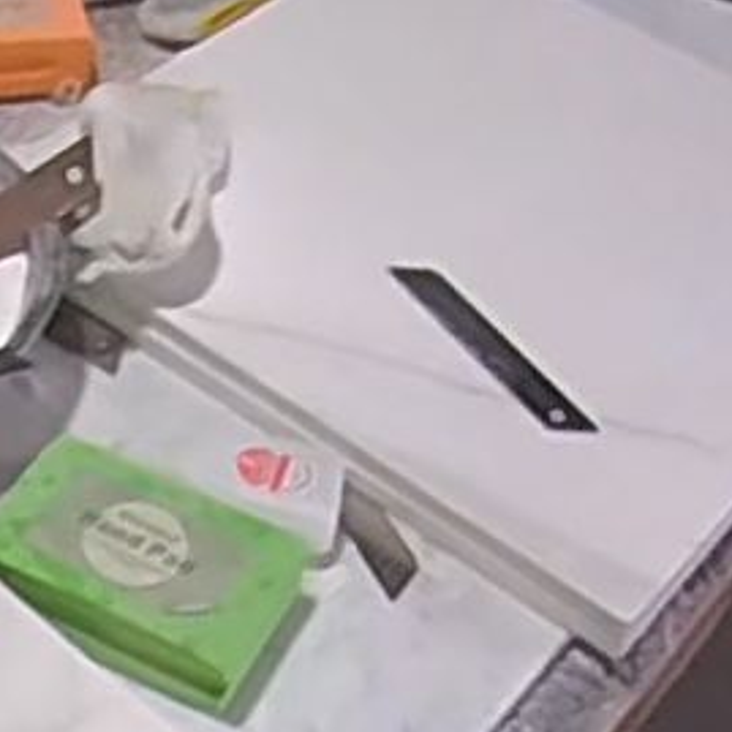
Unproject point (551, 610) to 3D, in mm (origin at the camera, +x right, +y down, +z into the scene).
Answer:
(61, 82, 576)

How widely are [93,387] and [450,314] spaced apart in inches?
5.38

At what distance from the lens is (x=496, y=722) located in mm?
551

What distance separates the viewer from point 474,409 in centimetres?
61.4

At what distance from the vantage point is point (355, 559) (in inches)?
22.93

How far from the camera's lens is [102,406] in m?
0.620

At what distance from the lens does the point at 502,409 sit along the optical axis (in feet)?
2.018

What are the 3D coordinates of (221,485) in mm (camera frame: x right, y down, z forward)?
(-49, 40, 573)

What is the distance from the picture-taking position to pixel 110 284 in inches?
24.84

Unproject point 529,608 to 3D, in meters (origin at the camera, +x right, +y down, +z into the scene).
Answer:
(0.054, 0.082, 0.579)

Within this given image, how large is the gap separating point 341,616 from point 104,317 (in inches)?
6.14

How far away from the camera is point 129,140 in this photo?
64.4 cm

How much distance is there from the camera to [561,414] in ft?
2.031

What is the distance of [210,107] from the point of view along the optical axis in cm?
68.2
